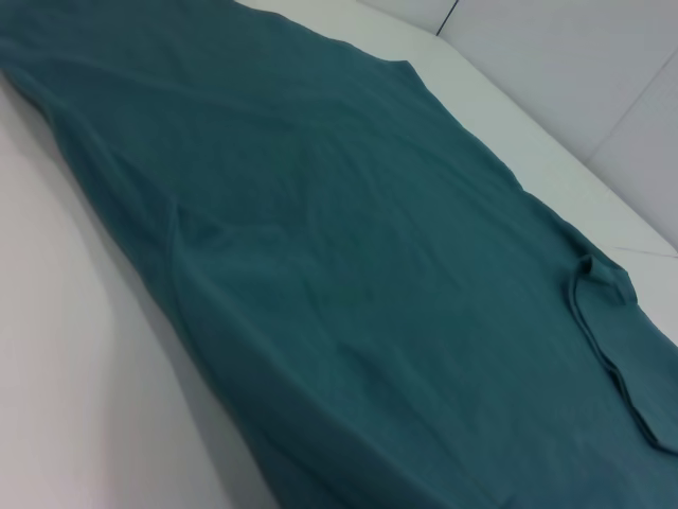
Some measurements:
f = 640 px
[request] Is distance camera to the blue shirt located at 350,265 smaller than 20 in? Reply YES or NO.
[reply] YES
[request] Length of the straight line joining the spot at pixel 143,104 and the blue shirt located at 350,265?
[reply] approximately 6.7 in
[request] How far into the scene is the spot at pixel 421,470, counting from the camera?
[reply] approximately 11.3 in
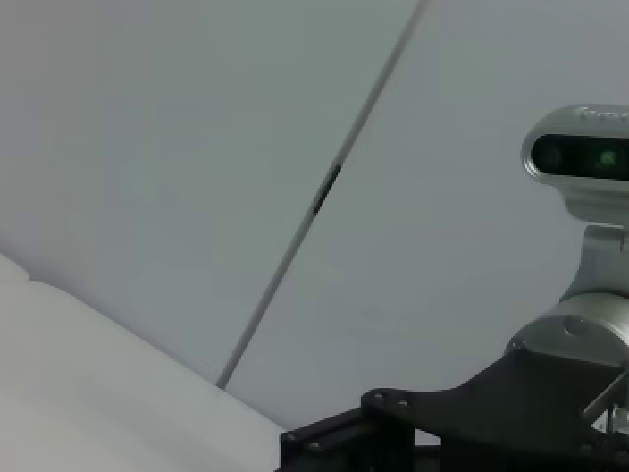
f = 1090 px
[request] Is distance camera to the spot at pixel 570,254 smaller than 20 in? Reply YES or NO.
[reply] NO
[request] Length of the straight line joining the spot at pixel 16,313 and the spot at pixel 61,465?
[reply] approximately 9.2 in
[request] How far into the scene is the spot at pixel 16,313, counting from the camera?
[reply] approximately 31.1 in
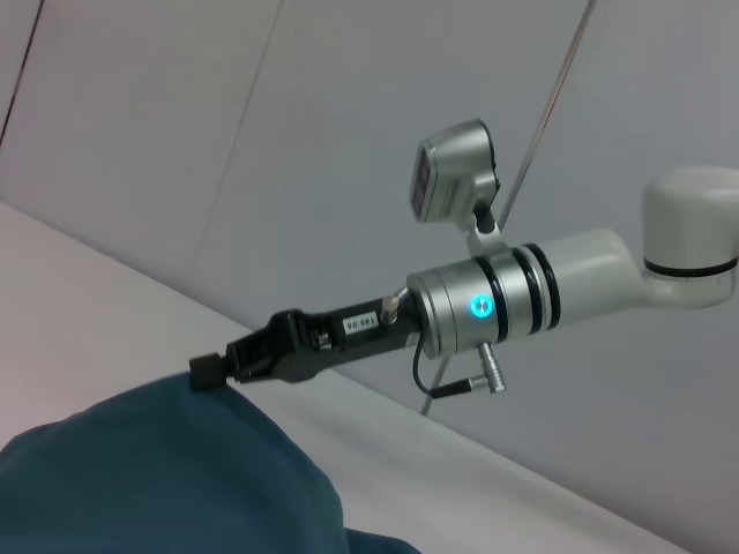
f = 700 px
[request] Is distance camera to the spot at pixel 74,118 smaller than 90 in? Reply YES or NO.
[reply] YES
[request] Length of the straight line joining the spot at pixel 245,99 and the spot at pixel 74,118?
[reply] approximately 11.3 in
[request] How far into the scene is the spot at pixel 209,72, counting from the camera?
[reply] approximately 38.2 in
